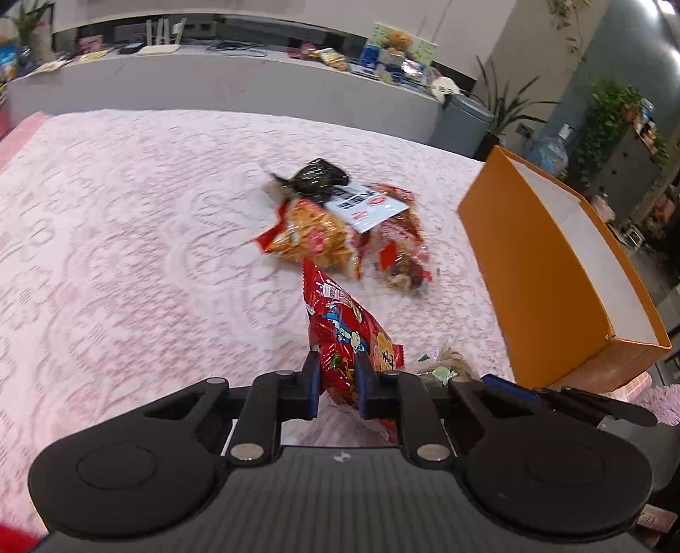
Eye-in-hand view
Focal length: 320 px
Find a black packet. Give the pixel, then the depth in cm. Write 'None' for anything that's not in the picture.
(317,177), 30 centimetres
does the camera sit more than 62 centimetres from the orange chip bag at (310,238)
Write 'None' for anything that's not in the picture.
no
